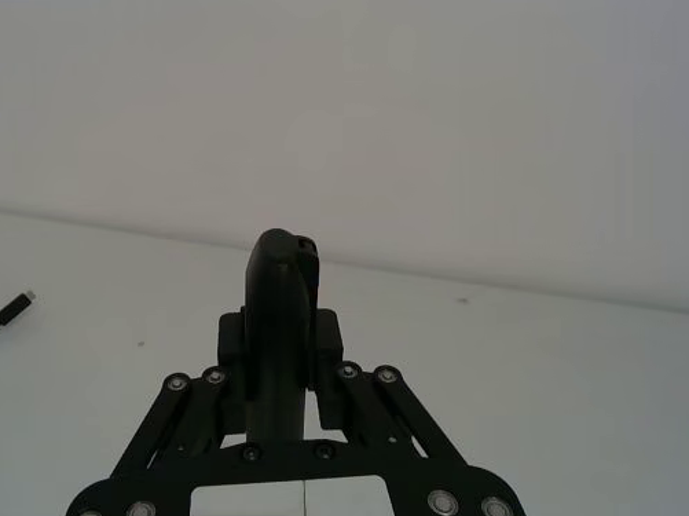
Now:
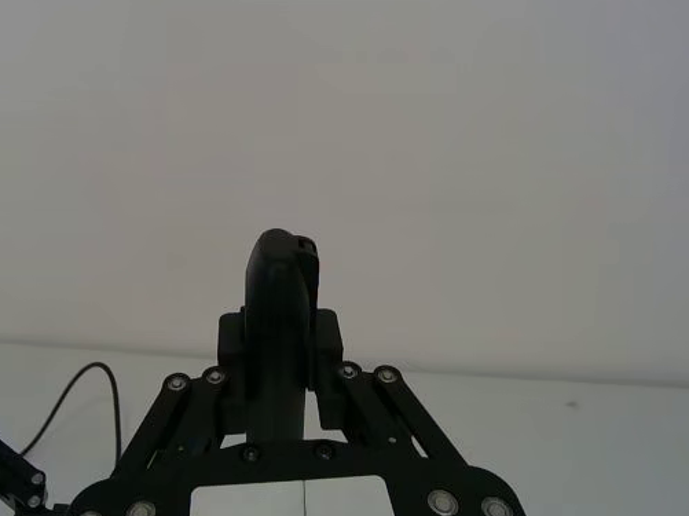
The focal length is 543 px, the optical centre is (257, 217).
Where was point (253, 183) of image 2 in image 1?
[188, 44]
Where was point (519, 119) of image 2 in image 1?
[469, 8]
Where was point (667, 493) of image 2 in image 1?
[534, 376]
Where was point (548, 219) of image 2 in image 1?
[478, 119]
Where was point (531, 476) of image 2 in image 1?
[420, 356]
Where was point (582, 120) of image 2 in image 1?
[529, 18]
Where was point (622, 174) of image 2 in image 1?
[555, 80]
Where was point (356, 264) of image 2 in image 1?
[285, 145]
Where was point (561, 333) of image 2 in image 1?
[470, 236]
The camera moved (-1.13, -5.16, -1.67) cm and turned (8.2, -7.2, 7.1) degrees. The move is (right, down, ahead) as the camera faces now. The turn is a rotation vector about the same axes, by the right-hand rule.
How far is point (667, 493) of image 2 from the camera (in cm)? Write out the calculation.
Match in image 1: (534, 376)
Lens distortion: small
Without the rotation = (534, 376) rotated by (-8.2, 7.2, -7.1) degrees = (670, 436)
Shift in y = 436 − 493 = -57 px
Pixels from centre = 436 − 217 = 219 px
Depth = (focal length × move down − pixels from centre × move ahead) ÷ shift = (543 × (-5.16) − 219 × (-1.67)) ÷ (-57) = (-2801.88 − (-365.73)) ÷ (-57) = -2436.15 ÷ (-57) = 42.7 cm
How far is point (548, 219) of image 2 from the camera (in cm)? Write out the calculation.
Match in image 1: (478, 119)
Lens distortion: small
Without the rotation = (478, 119) rotated by (-8.2, 7.2, -7.1) degrees = (547, 162)
Shift in y = 162 − 219 = -57 px
Pixels from centre = 162 − 217 = -55 px
Depth = (focal length × move down − pixels from centre × move ahead) ÷ shift = (543 × (-5.16) − (-55) × (-1.67)) ÷ (-57) = (-2801.88 − 91.85) ÷ (-57) = -2893.73 ÷ (-57) = 50.8 cm
